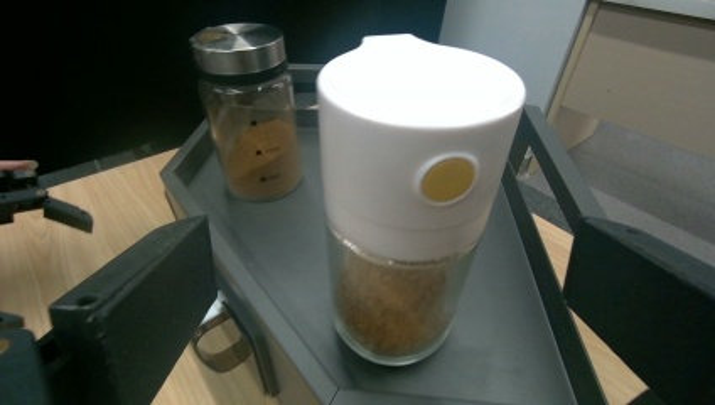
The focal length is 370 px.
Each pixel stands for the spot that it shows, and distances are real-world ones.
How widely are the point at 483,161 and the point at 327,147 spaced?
0.143 ft

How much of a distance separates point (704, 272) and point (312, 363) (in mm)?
134

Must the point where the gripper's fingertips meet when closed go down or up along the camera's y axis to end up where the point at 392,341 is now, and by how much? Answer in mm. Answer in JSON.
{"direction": "down", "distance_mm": 50}

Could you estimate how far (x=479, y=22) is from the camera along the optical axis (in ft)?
5.188

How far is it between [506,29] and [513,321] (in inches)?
63.55

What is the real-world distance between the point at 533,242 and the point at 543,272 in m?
0.022

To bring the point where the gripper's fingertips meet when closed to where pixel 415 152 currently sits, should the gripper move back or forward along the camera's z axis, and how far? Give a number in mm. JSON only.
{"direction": "back", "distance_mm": 21}

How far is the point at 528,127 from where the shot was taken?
247 mm

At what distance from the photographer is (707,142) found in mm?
1142

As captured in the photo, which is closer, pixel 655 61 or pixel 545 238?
pixel 545 238

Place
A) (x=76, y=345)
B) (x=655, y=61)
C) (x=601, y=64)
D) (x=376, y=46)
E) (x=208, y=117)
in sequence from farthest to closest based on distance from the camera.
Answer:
(x=601, y=64), (x=655, y=61), (x=208, y=117), (x=376, y=46), (x=76, y=345)

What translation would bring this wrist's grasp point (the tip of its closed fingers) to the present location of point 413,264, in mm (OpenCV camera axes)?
(10, 11, 6)

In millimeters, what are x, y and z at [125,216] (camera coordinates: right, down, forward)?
(-253, 14, 399)

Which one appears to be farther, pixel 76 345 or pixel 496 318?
pixel 496 318

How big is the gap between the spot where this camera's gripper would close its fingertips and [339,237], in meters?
0.021

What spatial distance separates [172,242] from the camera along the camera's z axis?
0.244ft

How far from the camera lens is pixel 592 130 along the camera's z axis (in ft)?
6.717

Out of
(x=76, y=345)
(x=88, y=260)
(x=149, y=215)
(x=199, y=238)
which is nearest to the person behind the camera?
(x=76, y=345)

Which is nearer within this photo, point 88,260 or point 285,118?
point 285,118

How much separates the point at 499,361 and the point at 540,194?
178.5 cm

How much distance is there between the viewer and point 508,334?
0.187 metres

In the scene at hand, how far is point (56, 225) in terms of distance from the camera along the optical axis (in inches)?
15.25

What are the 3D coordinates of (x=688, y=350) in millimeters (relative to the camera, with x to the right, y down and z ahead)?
(59, 26, 64)

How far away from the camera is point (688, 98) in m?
1.135

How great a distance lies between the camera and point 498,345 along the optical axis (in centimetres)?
18.2

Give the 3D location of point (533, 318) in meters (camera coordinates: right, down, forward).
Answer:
(0.095, 0.061, 0.194)

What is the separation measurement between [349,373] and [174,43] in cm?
72.4
